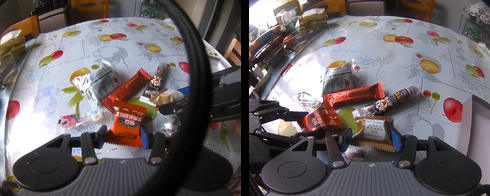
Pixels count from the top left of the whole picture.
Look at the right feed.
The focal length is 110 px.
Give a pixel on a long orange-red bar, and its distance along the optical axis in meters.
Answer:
[354, 95], 0.206 meters

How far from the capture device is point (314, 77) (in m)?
0.265

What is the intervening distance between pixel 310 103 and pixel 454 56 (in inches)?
16.80

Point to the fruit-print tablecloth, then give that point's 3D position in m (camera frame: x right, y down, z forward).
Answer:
[399,60], at (0.070, -0.108, 0.263)

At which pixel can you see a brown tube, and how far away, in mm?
(389,102), 188 mm

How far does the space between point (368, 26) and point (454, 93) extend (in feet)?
1.322

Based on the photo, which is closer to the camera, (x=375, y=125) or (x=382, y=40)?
(x=375, y=125)

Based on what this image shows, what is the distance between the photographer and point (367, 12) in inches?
33.30

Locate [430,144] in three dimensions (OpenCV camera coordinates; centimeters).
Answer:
(4.4, 3.1, 7.3)

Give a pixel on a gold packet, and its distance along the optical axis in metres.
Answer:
[374,129], 0.132 metres

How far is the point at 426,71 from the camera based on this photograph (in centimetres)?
23.8

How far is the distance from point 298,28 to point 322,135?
55.0 centimetres

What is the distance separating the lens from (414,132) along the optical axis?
173mm

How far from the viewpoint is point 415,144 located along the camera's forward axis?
0.250ft

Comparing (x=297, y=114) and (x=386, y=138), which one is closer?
(x=386, y=138)

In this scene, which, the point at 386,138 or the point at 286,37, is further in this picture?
the point at 286,37

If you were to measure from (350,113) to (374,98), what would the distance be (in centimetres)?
5.4

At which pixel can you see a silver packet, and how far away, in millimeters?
[338,80], 218 millimeters

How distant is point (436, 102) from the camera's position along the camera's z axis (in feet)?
0.640

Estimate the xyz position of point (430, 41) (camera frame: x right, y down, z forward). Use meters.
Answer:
(0.204, -0.216, 0.308)

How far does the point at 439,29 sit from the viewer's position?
0.361m

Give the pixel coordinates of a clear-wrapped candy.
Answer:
(354,155)

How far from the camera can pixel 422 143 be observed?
8.2 centimetres
